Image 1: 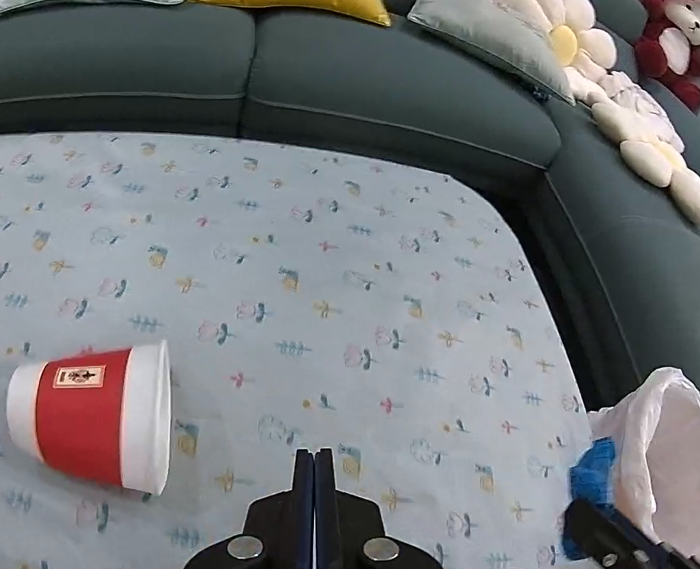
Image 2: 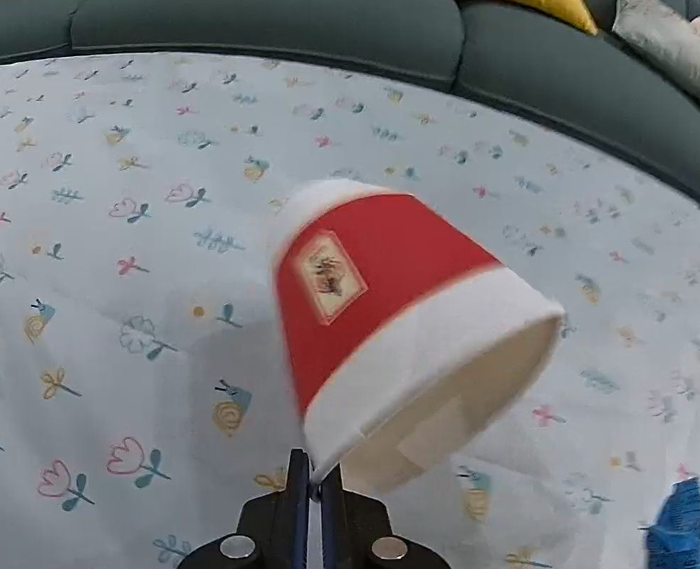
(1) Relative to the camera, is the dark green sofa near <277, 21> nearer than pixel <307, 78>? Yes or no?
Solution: no
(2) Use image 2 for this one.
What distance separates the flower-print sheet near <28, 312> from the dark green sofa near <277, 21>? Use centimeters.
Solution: 63.6 cm
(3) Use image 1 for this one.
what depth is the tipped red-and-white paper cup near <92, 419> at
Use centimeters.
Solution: 17.0 cm
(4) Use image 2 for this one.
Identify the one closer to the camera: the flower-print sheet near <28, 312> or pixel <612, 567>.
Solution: pixel <612, 567>
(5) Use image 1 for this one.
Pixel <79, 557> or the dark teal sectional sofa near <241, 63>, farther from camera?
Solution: the dark teal sectional sofa near <241, 63>
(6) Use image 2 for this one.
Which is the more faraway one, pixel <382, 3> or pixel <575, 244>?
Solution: pixel <382, 3>
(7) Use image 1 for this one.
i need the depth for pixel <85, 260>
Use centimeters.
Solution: 27.6 cm
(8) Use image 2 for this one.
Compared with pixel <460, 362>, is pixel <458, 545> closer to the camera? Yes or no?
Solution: no
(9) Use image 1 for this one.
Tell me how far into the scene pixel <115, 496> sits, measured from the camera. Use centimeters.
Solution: 19.1 cm
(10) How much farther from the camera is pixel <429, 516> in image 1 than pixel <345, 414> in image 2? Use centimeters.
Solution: 14.9 cm
